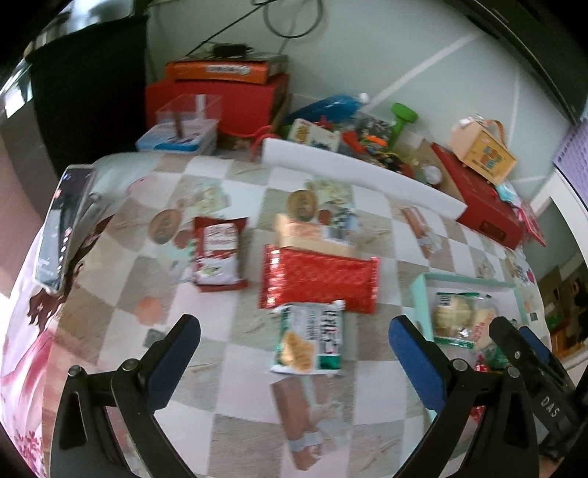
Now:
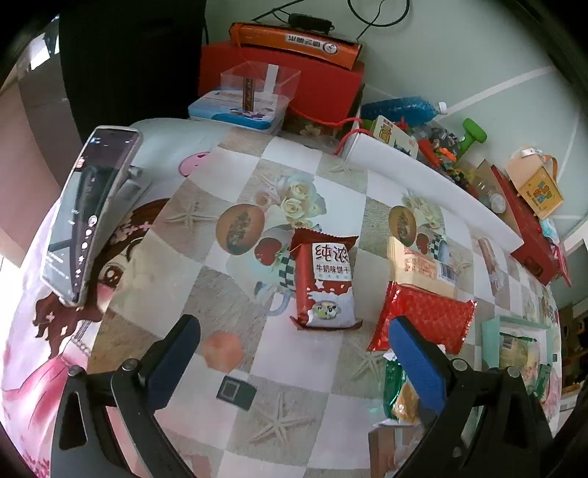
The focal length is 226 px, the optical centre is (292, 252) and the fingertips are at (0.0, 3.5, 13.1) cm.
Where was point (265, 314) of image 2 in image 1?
[178, 282]
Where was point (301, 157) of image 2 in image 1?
[213, 168]
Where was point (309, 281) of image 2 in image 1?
[201, 251]
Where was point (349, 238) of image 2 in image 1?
[239, 219]
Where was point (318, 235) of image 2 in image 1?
[211, 220]
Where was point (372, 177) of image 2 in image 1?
[276, 171]
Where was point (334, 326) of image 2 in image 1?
[218, 283]
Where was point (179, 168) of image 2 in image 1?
[127, 190]
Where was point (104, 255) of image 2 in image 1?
[77, 257]
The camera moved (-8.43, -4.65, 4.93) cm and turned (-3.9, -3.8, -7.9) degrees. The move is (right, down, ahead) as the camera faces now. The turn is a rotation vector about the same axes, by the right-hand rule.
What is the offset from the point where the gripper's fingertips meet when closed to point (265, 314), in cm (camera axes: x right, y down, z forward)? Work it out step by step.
Match in image 1: (178, 282)
Lens distortion: too large to triangulate
Estimated depth ≈ 16.7 cm
Right of the camera ≈ -2.1 cm
Down from the camera ≈ 4.7 cm
From the fingertips = (right, down, depth) - fingertips = (-2.1, 4.7, 16.7) - (0.0, 3.5, 13.1) = (-2.1, 1.2, 3.6) cm
Between the fingers? no
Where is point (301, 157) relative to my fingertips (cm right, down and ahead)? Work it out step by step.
Match in image 1: (213, 168)
Lens distortion: too large to triangulate
Estimated depth ≈ 24.5 cm
Right of the camera ≈ 1.0 cm
Down from the camera ≈ -11.0 cm
From the fingertips = (right, down, depth) - fingertips = (1.0, -11.0, 24.5) - (0.0, 3.5, 13.1) = (1.0, -14.5, 11.4) cm
Between the fingers? no
